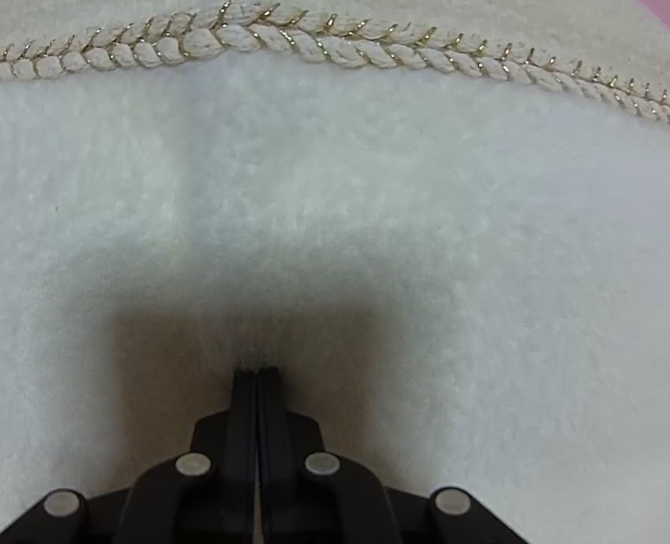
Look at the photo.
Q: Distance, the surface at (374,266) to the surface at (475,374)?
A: around 4.4 centimetres
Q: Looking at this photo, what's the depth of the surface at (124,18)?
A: around 10.6 centimetres
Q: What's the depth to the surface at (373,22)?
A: around 11.2 centimetres
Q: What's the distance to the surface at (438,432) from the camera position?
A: around 11.7 centimetres
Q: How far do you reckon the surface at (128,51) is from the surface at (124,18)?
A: around 1.4 centimetres
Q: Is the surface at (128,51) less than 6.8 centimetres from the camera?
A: no
